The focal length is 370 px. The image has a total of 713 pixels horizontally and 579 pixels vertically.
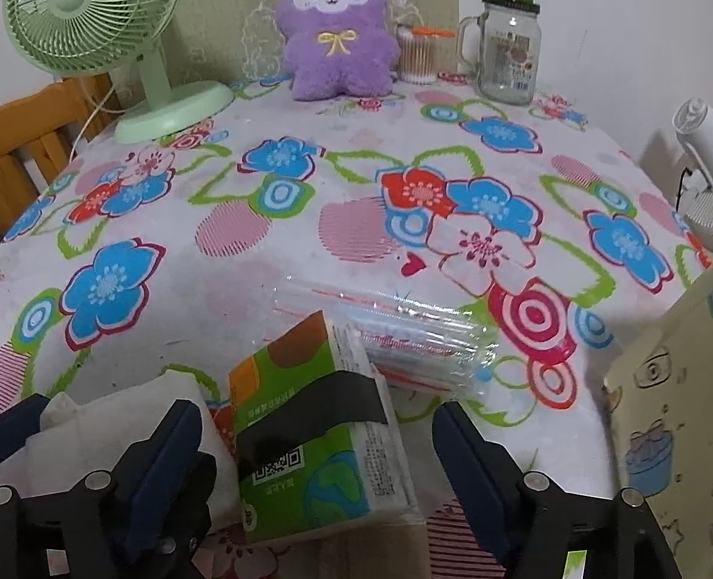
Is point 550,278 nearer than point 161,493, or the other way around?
point 161,493

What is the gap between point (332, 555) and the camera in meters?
0.101

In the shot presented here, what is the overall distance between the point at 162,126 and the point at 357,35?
25.1 centimetres

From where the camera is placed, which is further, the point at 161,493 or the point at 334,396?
the point at 334,396

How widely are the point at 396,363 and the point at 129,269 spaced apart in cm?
18.3

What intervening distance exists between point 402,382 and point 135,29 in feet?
1.302

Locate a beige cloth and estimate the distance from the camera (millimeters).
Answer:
[385, 569], 95 millimeters

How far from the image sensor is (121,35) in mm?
244

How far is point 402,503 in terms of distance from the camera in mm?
90

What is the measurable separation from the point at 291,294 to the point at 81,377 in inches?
5.08

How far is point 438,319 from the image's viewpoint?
16.2cm

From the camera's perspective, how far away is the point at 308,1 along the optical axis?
335 mm

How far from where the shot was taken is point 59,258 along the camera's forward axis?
0.739 ft

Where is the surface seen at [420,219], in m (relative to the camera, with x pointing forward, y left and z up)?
(0.229, -0.041, 0.044)

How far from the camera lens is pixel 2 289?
0.678 ft

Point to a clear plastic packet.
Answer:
[409,337]

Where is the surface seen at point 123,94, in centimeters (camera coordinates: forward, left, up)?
(46.5, 38.2, 34.3)

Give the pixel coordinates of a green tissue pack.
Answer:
[320, 439]

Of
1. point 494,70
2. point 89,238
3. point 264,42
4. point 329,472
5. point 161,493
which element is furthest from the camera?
point 264,42

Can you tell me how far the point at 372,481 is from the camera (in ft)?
0.293

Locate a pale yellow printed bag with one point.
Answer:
(706, 439)

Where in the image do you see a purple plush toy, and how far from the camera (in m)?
(332, 28), 0.339 m
